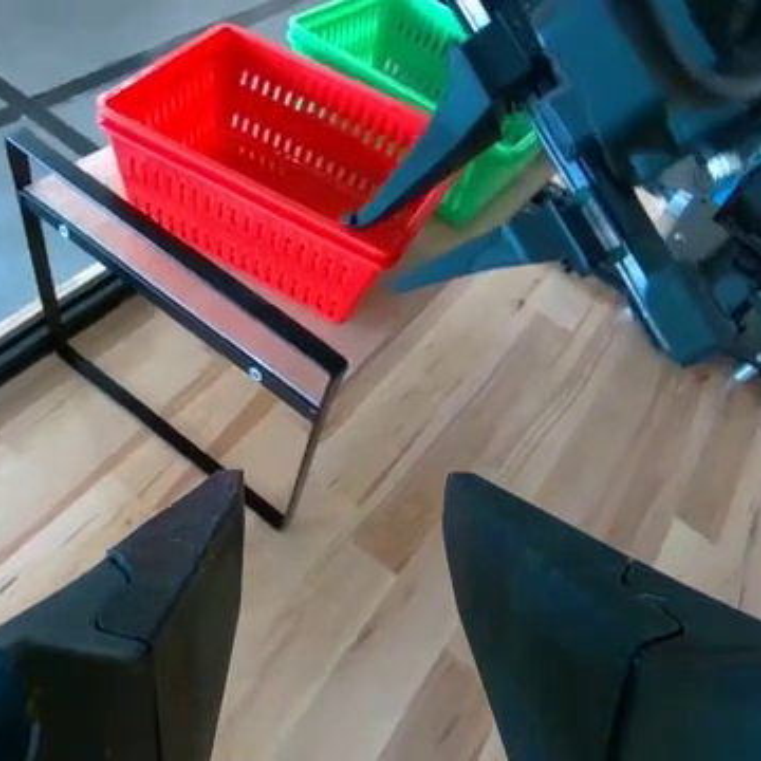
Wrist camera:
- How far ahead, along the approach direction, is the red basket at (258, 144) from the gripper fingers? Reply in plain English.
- Projected onto the approach axis, the distance from the fingertips to the red basket at (258, 144) comes to 28.9 centimeters.
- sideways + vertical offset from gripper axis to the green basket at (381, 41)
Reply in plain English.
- You point straight at the green basket at (381, 41) after moving 4.8 centimeters right and 11.8 centimeters up.
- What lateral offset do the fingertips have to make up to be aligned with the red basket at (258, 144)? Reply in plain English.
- Laterally, the red basket at (258, 144) lies away from the gripper tips by 3.0 centimeters left.
